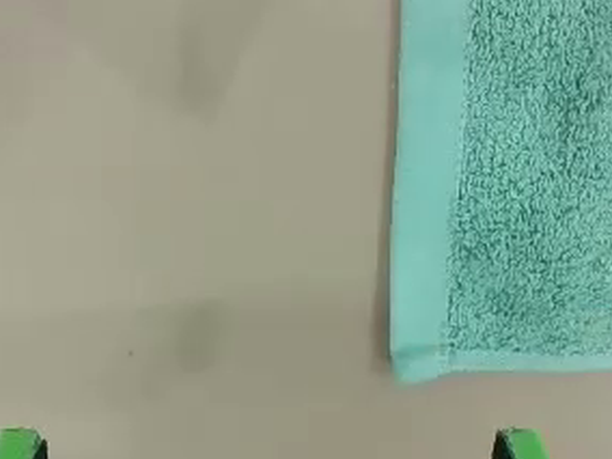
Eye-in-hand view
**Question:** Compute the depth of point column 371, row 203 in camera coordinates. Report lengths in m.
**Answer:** Point column 371, row 203 appears at a camera distance of 0.21 m.

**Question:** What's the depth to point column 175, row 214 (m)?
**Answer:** Relative to the camera, point column 175, row 214 sits at a depth of 0.20 m.

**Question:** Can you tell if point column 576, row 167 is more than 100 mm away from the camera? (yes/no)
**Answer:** Yes.

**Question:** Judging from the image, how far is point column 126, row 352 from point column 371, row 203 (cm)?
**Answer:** The real-world distance between point column 126, row 352 and point column 371, row 203 is approximately 8 cm.

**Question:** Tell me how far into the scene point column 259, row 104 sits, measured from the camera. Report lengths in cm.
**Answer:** The z-distance from the camera to point column 259, row 104 is 19 cm.

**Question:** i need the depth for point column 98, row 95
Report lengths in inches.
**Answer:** The camera sees point column 98, row 95 at a depth of 8 in.

